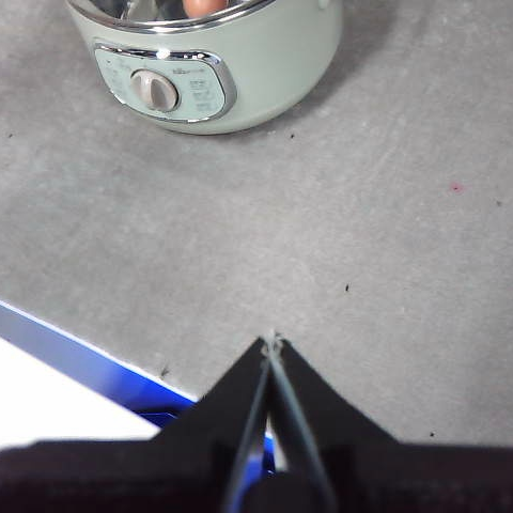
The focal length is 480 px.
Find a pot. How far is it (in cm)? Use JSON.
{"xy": [246, 64], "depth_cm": 38.3}
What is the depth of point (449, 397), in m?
0.349
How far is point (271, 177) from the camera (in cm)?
44.7
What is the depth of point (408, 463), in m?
0.055
